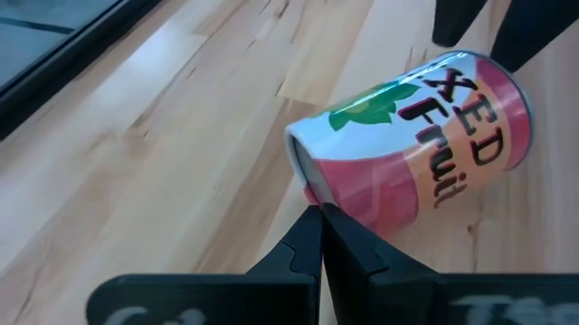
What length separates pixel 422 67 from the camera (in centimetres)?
12.6

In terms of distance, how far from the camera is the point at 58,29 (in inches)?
84.30

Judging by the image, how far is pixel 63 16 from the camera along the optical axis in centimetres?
224.0

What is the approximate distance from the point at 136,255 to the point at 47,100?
18.0 cm

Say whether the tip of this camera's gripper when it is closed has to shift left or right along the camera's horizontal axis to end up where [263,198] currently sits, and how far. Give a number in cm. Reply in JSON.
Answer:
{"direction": "left", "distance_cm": 2.6}

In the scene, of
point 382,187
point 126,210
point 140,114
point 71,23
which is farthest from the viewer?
point 71,23

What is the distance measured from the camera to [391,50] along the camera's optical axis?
226 millimetres

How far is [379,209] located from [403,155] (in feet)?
0.069

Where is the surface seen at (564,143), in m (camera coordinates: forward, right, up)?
(0.163, 0.153, 0.012)

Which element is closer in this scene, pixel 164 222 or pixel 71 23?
pixel 164 222

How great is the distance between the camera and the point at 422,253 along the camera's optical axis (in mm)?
139

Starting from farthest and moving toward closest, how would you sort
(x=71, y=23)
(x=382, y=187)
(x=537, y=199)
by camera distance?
(x=71, y=23) → (x=537, y=199) → (x=382, y=187)

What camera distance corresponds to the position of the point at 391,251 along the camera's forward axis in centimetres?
6.9

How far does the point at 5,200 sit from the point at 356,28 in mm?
284

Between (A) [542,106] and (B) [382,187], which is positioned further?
(A) [542,106]

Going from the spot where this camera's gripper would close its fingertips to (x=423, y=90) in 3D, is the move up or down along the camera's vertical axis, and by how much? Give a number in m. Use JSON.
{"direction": "up", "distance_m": 0.048}

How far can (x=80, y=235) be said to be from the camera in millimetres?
167

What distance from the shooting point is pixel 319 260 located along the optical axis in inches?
2.57

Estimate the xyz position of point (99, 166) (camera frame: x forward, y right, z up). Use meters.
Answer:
(0.195, -0.129, -0.001)

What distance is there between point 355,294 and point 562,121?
0.616 ft

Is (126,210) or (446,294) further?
(126,210)

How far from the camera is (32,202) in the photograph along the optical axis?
0.184 metres

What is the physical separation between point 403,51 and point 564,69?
0.340 feet

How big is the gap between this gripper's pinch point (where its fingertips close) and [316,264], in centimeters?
4.6

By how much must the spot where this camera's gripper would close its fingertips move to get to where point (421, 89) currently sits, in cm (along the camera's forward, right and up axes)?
(0.4, 4.0, 4.9)

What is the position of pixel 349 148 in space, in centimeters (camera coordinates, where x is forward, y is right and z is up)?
(10.4, 2.0, 0.6)

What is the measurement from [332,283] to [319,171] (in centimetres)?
3.8
